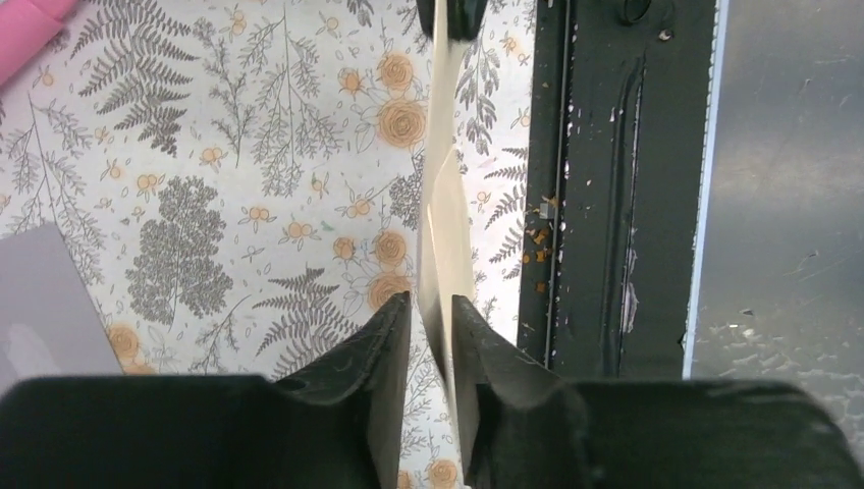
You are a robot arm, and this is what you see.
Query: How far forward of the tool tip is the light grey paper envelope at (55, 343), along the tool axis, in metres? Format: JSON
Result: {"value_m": 0.097}
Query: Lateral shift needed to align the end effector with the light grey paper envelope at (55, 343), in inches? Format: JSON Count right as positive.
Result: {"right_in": -12.9}
